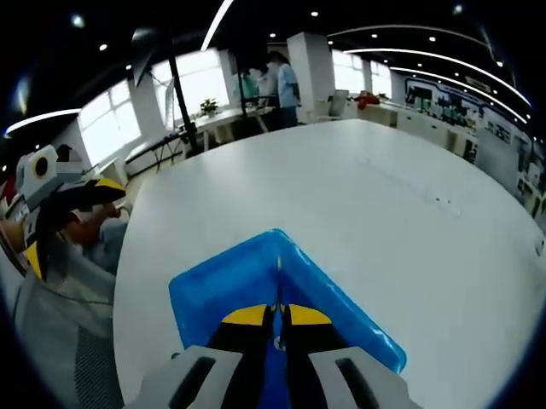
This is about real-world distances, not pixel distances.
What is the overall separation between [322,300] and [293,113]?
7.346ft

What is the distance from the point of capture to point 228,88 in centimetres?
317.2

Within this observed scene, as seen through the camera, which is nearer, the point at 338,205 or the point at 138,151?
the point at 338,205

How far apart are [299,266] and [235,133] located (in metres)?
2.743

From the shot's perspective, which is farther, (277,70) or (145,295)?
(277,70)

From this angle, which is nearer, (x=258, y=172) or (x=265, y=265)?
(x=265, y=265)

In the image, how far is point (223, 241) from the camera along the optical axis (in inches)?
9.77

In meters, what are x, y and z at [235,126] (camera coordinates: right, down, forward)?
(-0.597, -1.363, 2.386)

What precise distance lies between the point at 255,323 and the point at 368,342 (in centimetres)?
8.4

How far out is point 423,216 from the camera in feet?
0.743

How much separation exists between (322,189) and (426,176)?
0.945 feet

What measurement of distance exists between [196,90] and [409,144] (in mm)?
4055

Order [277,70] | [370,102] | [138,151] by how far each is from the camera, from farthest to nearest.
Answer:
[370,102], [277,70], [138,151]

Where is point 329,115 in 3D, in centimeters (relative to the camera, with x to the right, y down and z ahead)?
(63.5, -119.5, 178.1)

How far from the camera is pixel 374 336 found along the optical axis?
0.086 metres

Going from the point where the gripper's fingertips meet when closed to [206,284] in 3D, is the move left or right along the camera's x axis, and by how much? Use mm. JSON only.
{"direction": "left", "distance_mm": 70}

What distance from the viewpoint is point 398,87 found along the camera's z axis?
3.720 meters

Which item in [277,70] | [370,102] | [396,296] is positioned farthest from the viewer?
[370,102]

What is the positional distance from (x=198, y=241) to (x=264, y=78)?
2380 mm

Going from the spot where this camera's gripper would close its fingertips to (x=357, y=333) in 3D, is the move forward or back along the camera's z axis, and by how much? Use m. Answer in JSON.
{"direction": "back", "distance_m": 0.025}

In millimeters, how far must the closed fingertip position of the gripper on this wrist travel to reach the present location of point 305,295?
43

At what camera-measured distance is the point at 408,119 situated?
5.135 feet

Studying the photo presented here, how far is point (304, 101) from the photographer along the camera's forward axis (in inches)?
121.81

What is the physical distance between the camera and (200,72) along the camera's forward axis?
8.695 ft

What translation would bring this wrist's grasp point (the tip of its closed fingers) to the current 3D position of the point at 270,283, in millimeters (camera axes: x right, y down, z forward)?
(-9, 8, 57)

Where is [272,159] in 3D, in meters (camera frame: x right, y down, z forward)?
(-0.007, -0.153, 0.456)

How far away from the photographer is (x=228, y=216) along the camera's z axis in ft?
0.954
